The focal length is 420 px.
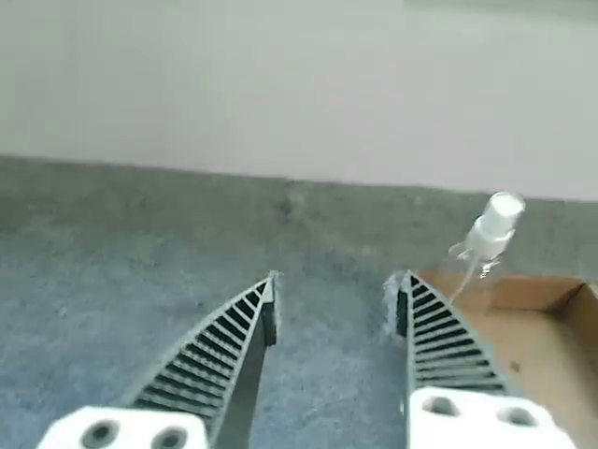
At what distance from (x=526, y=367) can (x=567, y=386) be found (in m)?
0.029

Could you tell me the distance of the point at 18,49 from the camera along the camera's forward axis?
41.0 cm

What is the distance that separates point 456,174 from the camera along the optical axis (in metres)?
0.493

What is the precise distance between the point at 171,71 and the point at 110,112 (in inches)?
3.44

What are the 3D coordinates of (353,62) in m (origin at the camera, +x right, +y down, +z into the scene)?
(0.054, -0.156, 0.409)

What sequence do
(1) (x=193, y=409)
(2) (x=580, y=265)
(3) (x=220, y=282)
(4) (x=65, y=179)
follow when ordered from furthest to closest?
1. (4) (x=65, y=179)
2. (2) (x=580, y=265)
3. (3) (x=220, y=282)
4. (1) (x=193, y=409)

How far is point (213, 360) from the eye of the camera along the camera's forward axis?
9.6cm

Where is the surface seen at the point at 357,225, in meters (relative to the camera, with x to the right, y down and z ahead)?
(0.060, 0.002, 0.428)

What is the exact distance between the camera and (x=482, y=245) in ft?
0.875

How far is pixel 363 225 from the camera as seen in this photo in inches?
16.87

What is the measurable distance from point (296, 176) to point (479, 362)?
0.414 m

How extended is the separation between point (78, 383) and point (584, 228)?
1.604ft

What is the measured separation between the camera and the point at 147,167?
48.0cm

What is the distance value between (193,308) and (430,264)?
0.708 ft

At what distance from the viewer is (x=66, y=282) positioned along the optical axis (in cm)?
35.5

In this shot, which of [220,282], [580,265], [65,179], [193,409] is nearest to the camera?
[193,409]

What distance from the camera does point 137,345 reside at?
315 mm

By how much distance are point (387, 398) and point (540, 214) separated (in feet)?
0.947

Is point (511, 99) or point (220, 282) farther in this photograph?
point (511, 99)

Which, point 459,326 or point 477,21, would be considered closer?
point 459,326

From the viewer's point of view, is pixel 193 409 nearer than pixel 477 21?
Yes

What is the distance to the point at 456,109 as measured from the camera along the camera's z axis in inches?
17.32

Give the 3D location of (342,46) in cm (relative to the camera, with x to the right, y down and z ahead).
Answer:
(4.2, -16.7, 40.0)
